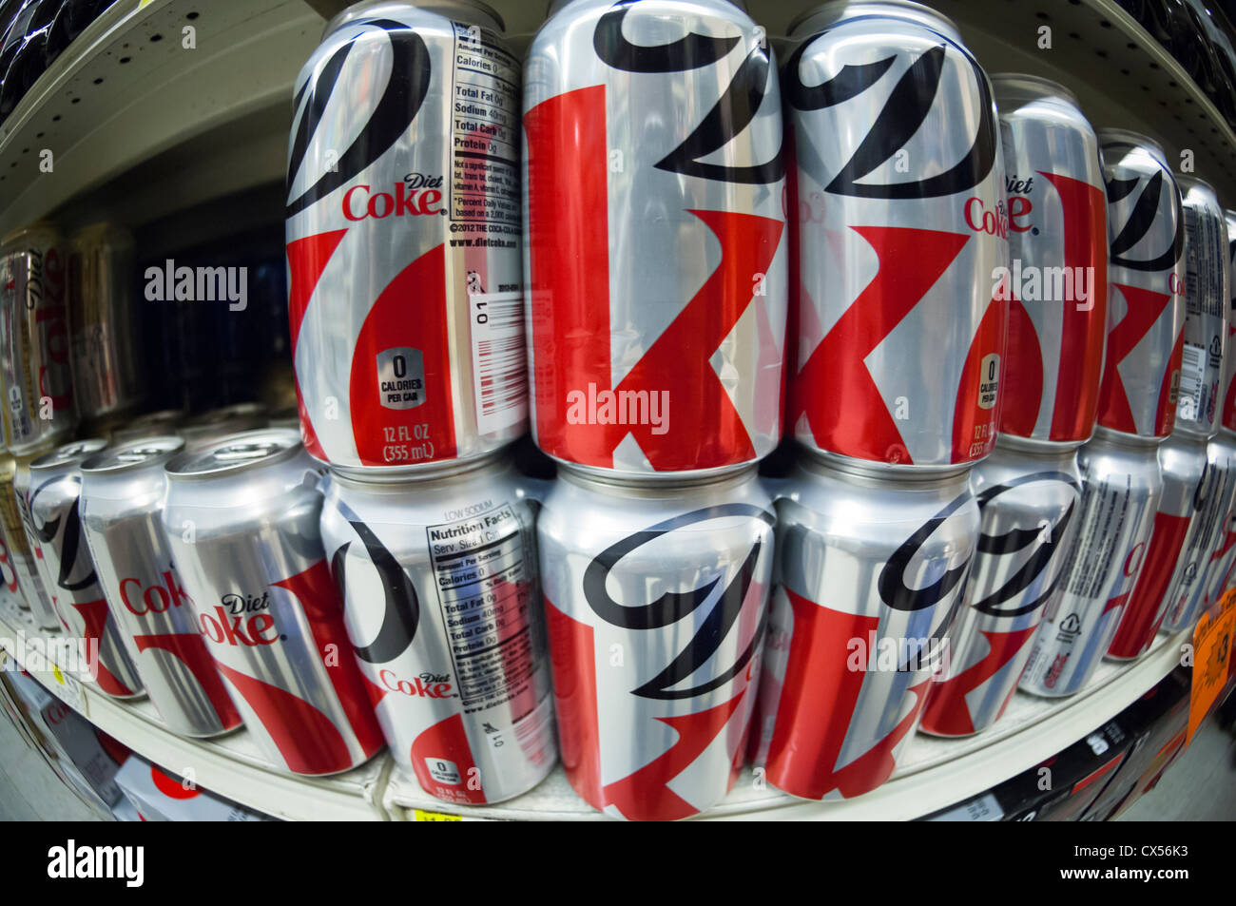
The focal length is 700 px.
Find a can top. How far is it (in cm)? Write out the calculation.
Pixel: (651, 487)
Endpoints: (557, 474), (753, 477)
Apparent span = √((753 − 557)² + (477 − 474)²) = 196 px
True span ≈ 5.5 cm
Distance from the camera = focal length × true span ÷ apparent span = 700 × 5.5 ÷ 196 = 19.6 cm
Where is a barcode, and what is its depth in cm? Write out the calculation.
Pixel: (498, 359)
Endpoints: (497, 293), (501, 429)
Apparent span = √((501 − 497)² + (429 − 293)²) = 136 px
True span ≈ 3.8 cm
Distance from the camera = focal length × true span ÷ apparent span = 700 × 3.8 ÷ 136 = 19.6 cm
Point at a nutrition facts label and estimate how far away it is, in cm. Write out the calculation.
Pixel: (485, 605)
Endpoints: (474, 515), (494, 703)
Apparent span = √((494 − 474)² + (703 − 515)²) = 189 px
True span ≈ 5.6 cm
Distance from the camera = focal length × true span ÷ apparent span = 700 × 5.6 ÷ 189 = 20.7 cm
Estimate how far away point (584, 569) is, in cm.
19.9
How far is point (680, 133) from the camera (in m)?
0.17
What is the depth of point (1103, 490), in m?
0.27
